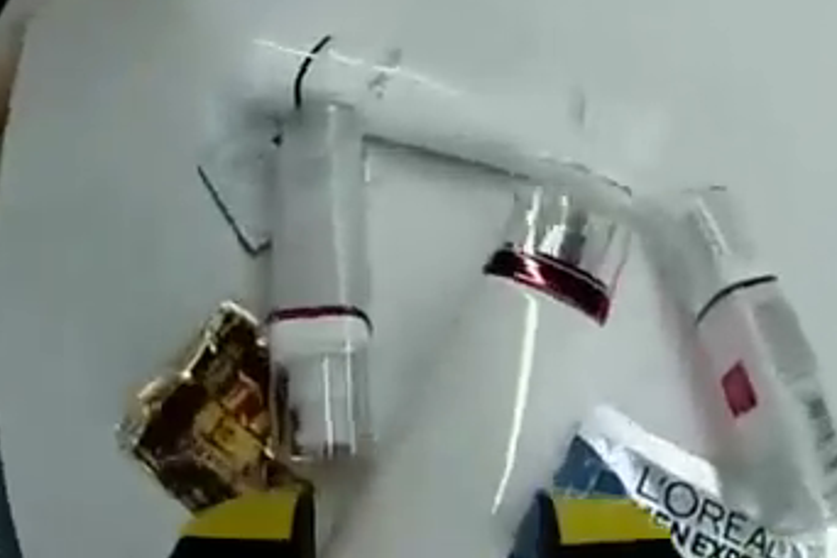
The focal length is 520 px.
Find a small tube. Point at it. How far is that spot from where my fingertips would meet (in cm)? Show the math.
Where the fingertips would meet: at (472, 475), depth ≈ 12.8 cm
Small tube: at (319, 324), depth ≈ 13.5 cm
Ahead = object depth - fingertip depth = 13.5 - 12.8 = 0.7 cm
Right of the fingertips ≈ -4.1 cm
Down from the fingertips ≈ -3.9 cm
Distance = √(ahead² + right² + down²) = √(0.7² + (-4.1)² + (-3.9)²) = 5.7 cm
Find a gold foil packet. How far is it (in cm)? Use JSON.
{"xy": [199, 422], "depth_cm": 14.5}
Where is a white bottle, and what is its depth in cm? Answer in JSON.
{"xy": [786, 453], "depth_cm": 11.9}
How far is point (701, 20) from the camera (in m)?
0.265
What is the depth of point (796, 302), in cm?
16.8
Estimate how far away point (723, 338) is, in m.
0.145
